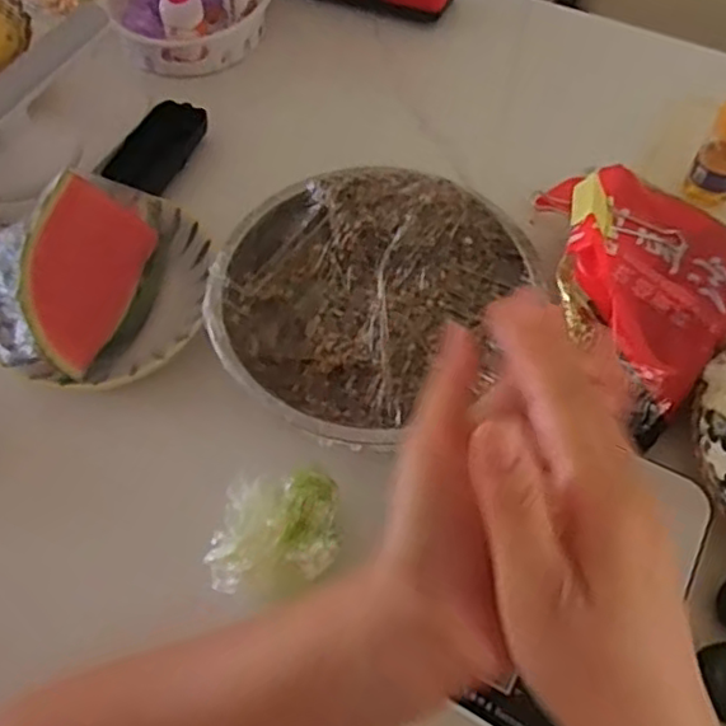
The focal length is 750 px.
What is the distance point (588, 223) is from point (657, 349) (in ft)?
0.291

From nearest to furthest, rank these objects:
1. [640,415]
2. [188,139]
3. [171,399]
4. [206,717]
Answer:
[206,717] → [640,415] → [171,399] → [188,139]

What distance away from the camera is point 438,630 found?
27.4cm

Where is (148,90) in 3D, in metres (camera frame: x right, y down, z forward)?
(-0.194, -0.244, 0.648)

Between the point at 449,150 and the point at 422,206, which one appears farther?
the point at 449,150

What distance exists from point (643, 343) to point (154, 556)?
35.9 cm

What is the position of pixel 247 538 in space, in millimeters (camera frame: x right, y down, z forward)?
(-66, 98, 422)

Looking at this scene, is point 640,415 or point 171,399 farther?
point 171,399

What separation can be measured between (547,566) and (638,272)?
0.294m

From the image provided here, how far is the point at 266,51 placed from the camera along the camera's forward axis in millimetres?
692

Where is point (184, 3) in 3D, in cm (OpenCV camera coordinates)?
(-15.4, -30.9, 61.8)

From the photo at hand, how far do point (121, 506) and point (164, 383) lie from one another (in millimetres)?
93

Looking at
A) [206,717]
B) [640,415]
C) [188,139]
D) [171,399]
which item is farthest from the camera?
[188,139]

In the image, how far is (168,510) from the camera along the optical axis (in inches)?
21.07

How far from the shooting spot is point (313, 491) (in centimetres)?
43.0

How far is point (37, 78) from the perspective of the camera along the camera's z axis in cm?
57.7

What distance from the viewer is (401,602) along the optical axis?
272mm

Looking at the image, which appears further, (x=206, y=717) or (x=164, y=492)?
(x=164, y=492)

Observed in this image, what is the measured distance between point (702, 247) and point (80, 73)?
0.499 meters

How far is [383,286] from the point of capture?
1.581ft

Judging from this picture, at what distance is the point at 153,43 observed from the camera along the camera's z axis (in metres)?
0.651

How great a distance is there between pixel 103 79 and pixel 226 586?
440 millimetres

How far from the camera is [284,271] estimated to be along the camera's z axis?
19.97 inches
